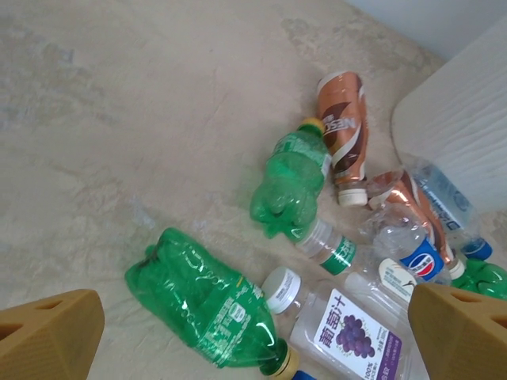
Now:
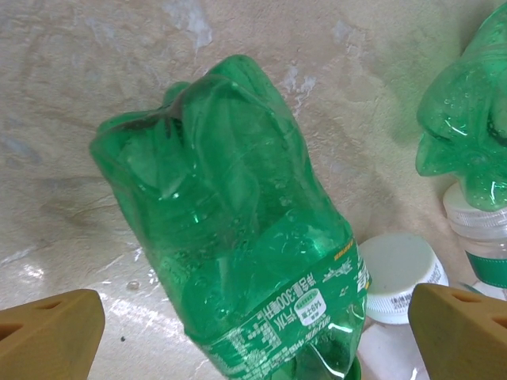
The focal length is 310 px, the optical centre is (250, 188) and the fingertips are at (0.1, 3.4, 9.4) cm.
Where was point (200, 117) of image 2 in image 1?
[163, 253]
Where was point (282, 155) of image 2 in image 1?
[196, 255]
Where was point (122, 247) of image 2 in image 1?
[146, 330]
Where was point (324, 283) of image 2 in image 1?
[238, 298]
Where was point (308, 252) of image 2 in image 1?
[224, 288]
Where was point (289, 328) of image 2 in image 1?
[231, 324]
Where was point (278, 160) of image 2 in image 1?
[195, 260]
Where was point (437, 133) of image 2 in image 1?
[261, 220]
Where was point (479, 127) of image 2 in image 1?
[269, 213]
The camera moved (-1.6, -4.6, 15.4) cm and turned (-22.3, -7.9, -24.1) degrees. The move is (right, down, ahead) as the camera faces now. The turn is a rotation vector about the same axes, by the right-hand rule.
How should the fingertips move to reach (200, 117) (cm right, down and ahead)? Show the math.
In image 1: (163, 253)
Lens distortion: small
Without the rotation = (163, 253) rotated by (22.3, 7.9, 24.1) degrees = (213, 102)
Disparity in y = 102 - 117 = -15 px
Pixels from centre = 102 - 188 = -86 px
Depth = (focal length × move down - pixels from centre × move ahead) / disparity = (310 × (-4.6) - (-86) × 15.4) / (-15) = (-1426 - (-1324.4)) / (-15) = -101.6 / (-15) = 6.8 cm
Right of the camera = (x - centre x) × depth / focal length = (200 - 250) × 6.8 / 310 = -1.1 cm
Down from the camera = (y - centre y) × depth / focal length = (117 - 188) × 6.8 / 310 = -1.6 cm
Offset = (right, down, depth) - fingertips = (-1.1, -1.6, 6.8) - (0.1, 3.4, 9.4) = (-1.2, -5.0, -2.6) cm
Is that point where the fingertips would close? no
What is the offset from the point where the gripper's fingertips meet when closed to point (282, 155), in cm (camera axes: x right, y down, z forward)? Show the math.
In image 1: (196, 255)
Lens distortion: small
Without the rotation = (196, 255) rotated by (22.3, 7.9, 24.1) degrees = (241, 117)
Disparity in x = 241 - 282 = -41 px
Pixels from centre = 241 - 250 = -9 px
Depth = (focal length × move right - pixels from centre × move ahead) / disparity = (310 × (-1.6) - (-9) × 15.4) / (-41) = (-496 - (-138.6)) / (-41) = -357.4 / (-41) = 8.7 cm
Right of the camera = (x - centre x) × depth / focal length = (282 - 250) × 8.7 / 310 = 0.9 cm
Down from the camera = (y - centre y) × depth / focal length = (155 - 188) × 8.7 / 310 = -0.9 cm
Offset = (right, down, depth) - fingertips = (0.9, -0.9, 8.7) - (0.1, 3.4, 9.4) = (0.8, -4.3, -0.7) cm
Is that point where the fingertips would close? no
